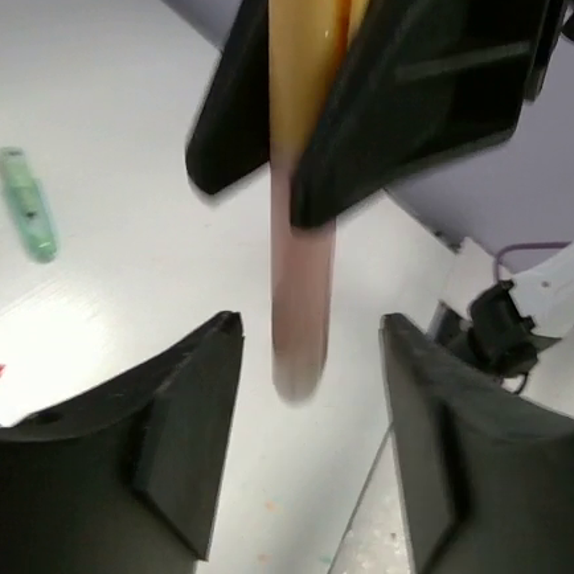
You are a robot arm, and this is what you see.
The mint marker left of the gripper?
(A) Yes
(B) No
(A)
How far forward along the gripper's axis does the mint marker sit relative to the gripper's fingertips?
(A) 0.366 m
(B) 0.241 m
(B)
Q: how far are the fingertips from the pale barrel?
0.024 m
